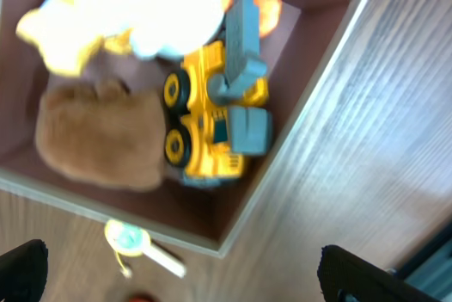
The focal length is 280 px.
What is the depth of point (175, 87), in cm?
20.3
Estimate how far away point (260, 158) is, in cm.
18.8
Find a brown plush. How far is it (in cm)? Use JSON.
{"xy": [100, 123], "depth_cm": 19.0}
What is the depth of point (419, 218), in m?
0.302
